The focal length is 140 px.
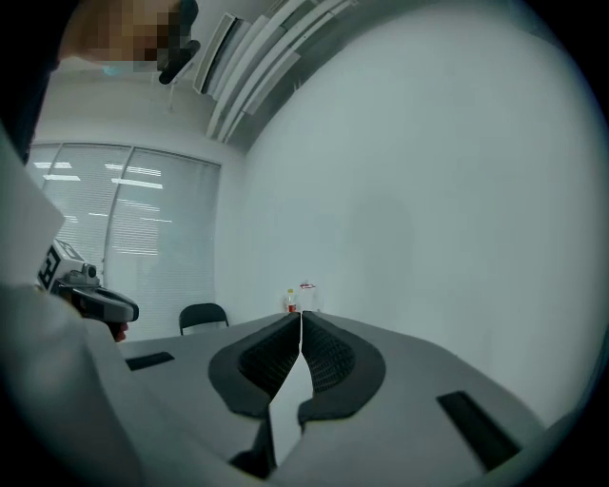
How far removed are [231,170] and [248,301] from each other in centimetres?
162.6

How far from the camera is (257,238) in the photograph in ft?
3.87

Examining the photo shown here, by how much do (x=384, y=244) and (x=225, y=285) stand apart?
153.1cm

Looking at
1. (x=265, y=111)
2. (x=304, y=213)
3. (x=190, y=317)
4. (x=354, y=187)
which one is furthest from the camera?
(x=265, y=111)

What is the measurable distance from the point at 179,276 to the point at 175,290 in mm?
144

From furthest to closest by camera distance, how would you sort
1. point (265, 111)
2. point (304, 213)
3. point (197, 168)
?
1. point (265, 111)
2. point (197, 168)
3. point (304, 213)

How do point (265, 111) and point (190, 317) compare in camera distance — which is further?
point (265, 111)

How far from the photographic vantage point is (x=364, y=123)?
52.4 cm

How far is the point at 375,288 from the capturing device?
1.530 feet

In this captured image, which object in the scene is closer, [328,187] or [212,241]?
[328,187]

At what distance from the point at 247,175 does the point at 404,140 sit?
1.65 meters

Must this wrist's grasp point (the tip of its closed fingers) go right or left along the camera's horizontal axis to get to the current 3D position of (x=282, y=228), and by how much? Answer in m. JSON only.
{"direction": "left", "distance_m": 0.137}

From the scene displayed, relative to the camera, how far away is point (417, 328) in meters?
0.34

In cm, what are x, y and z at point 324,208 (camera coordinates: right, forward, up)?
(9.7, 66.7, 15.4)

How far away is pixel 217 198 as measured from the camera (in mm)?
1505

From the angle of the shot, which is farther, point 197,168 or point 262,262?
point 197,168

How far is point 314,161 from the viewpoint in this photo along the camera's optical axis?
0.75 metres

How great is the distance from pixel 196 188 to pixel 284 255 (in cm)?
140.2

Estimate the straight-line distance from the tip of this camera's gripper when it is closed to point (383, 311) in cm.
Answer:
47.2

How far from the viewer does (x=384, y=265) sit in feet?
1.48

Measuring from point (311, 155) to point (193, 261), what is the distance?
1.44 meters

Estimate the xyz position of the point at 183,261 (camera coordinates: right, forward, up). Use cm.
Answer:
(-120.0, 117.0, -19.8)

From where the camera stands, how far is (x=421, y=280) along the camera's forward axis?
1.186ft

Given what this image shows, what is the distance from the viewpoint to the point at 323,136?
0.72 m

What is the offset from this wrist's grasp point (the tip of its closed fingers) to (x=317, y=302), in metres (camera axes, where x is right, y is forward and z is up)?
(0.066, 0.526, -0.233)

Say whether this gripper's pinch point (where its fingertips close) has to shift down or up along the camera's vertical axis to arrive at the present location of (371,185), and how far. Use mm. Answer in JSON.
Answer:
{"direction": "up", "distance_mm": 265}

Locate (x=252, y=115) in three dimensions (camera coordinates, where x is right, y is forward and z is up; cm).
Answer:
(-80.3, 173.6, 194.9)
